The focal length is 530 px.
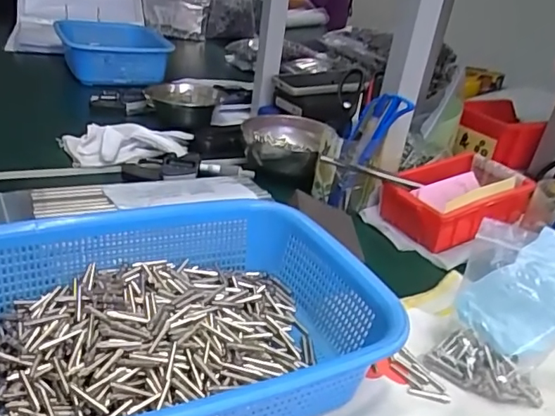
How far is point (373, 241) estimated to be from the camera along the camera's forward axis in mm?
651

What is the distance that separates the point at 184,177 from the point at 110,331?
0.298 meters

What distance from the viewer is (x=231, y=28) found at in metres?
1.572

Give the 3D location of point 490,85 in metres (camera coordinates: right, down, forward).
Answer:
(0.458, -0.263, 1.189)

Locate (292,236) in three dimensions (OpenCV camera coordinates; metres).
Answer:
(0.012, 0.025, 0.455)

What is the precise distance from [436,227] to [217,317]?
0.881ft

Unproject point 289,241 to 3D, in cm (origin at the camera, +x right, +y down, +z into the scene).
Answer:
(1.0, 2.9, 45.7)

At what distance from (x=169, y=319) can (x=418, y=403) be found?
0.621 feet

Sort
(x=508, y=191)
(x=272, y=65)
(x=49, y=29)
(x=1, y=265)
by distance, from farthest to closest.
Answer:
(x=49, y=29) > (x=272, y=65) > (x=508, y=191) > (x=1, y=265)

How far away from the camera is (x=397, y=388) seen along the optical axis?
39.1cm

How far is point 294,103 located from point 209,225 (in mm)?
393

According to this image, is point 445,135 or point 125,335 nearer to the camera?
point 125,335

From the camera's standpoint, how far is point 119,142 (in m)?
0.664

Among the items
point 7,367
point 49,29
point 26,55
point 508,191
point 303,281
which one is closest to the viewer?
point 7,367

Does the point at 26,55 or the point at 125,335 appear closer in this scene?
the point at 125,335

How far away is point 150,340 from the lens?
0.355m

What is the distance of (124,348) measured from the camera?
34.4cm

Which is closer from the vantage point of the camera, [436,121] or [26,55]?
[436,121]

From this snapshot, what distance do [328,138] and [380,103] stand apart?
0.221 feet

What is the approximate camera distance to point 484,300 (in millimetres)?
408

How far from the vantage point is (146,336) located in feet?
1.170

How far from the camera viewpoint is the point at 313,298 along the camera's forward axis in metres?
0.445
